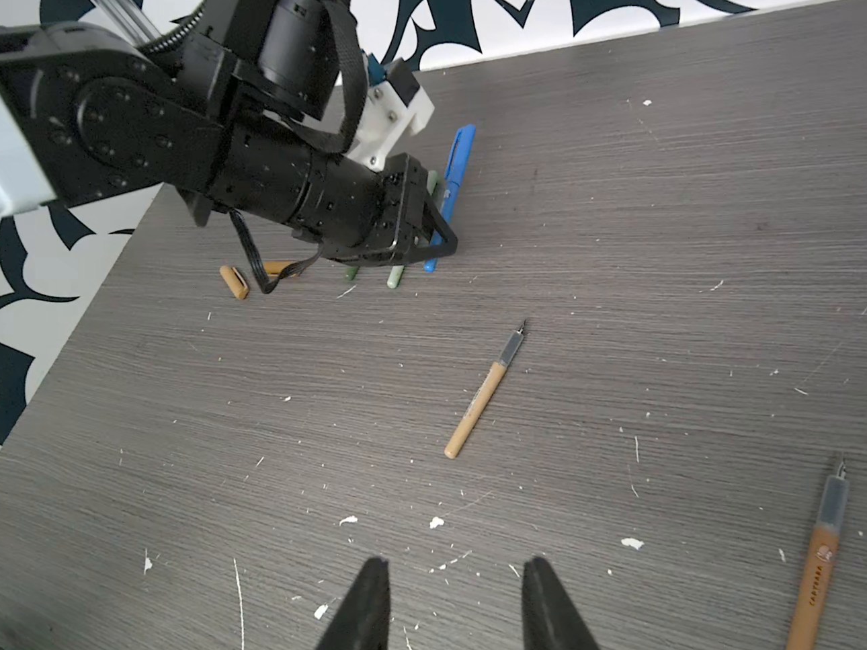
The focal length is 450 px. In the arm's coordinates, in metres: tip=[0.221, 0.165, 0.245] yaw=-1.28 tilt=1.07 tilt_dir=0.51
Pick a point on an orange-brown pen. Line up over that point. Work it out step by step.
Orange-brown pen: pixel (820, 561)
Spot straight below the gripper: (594, 608)
Offset right in the picture ≈ 0.126 m
Offset up in the picture ≈ 0.019 m
Picture right, in the arm's axes = (cos(yaw), sin(yaw)) = (cos(-1.28), sin(-1.28)) = (0.287, -0.958)
Picture up, in the arm's axes = (-sin(yaw), cos(yaw)) = (0.958, 0.287)
Move = offset right × picture right + offset up × picture up = 0.126 × (0.287, -0.958) + 0.019 × (0.958, 0.287) = (0.054, -0.115) m
New position = tip + move = (0.221, 0.165) + (0.054, -0.115) = (0.275, 0.050) m
Distance to move = √(0.054² + (-0.115)²) = 0.127 m
Lined up before moving (within 0.02 m)? 0.127 ≥ 0.02, so no
